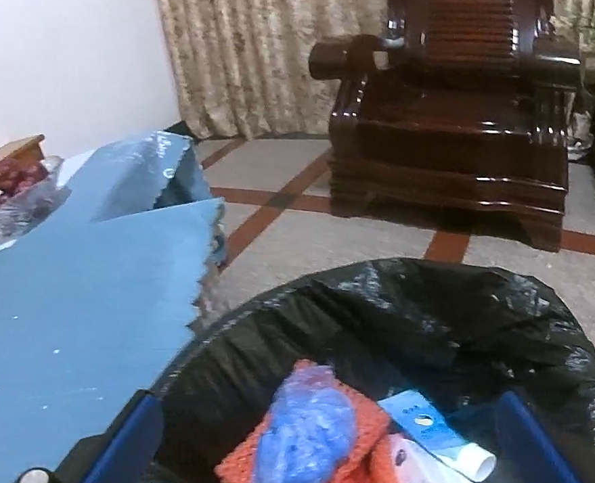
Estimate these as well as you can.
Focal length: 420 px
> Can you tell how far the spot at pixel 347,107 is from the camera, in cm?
134.2 cm
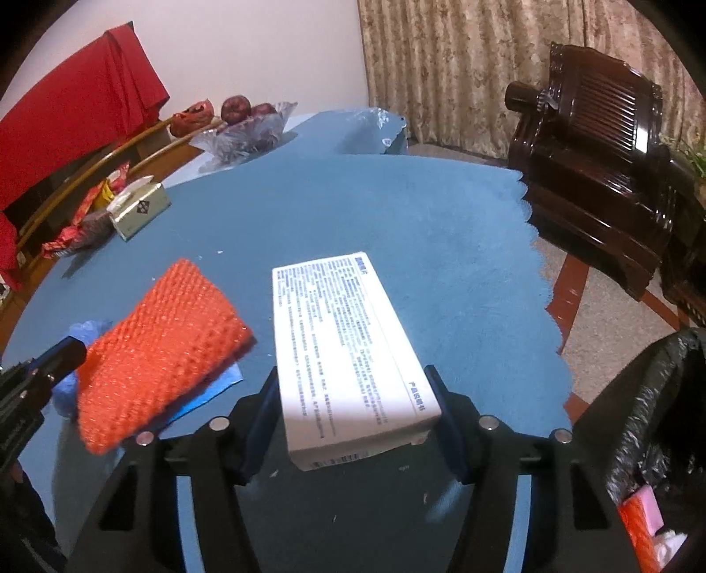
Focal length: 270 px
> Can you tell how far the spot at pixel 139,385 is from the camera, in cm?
13.5 cm
